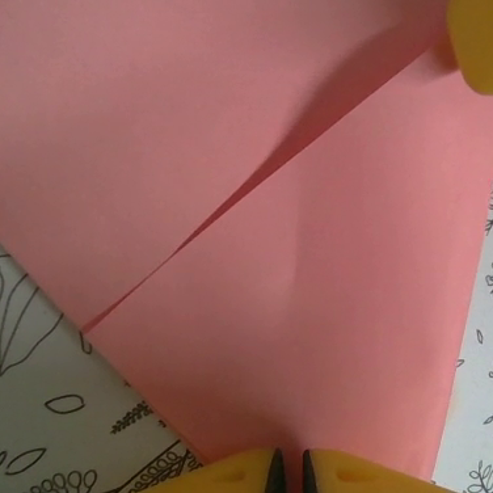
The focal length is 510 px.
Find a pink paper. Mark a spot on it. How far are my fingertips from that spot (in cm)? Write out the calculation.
Where the fingertips would meet: at (292, 471), depth ≈ 9.4 cm
Pink paper: at (302, 328), depth ≈ 9.3 cm
Forward = object depth − fingertip depth = 9.3 − 9.4 = -0.1 cm
Right of the fingertips ≈ 0.2 cm
Down from the fingertips ≈ -2.6 cm
Total distance = √(forward² + right² + down²) = √((-0.1)² + 0.2² + (-2.6)²) = 2.6 cm
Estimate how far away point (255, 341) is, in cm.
9.0
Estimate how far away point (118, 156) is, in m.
0.079
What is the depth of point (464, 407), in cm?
11.2
